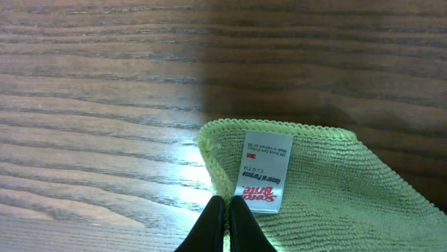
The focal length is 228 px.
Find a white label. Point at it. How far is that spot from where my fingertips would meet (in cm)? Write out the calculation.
Where the fingertips would meet: at (222, 206), depth ≈ 9.5 cm
White label: at (265, 171), depth ≈ 10.6 cm
Forward = object depth - fingertip depth = 10.6 - 9.5 = 1.1 cm
Right of the fingertips ≈ 2.0 cm
Down from the fingertips ≈ -1.3 cm
Straight-line distance = √(forward² + right² + down²) = √(1.1² + 2.0² + (-1.3)²) = 2.6 cm
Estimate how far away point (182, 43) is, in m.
0.10
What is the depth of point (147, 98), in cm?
11.0
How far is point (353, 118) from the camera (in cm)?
10.0
